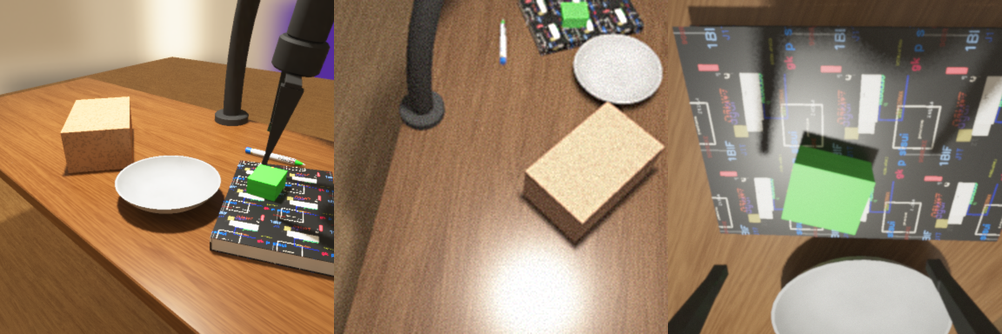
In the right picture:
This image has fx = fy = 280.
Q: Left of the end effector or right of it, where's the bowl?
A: Right.
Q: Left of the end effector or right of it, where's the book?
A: Right.
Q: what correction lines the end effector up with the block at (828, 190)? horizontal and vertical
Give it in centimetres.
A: 0.1 cm right, 2.5 cm up.
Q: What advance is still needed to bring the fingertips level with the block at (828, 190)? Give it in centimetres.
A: 4.7 cm.
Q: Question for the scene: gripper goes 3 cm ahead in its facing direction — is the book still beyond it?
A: Yes.
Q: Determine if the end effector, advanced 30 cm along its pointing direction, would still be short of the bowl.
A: No.
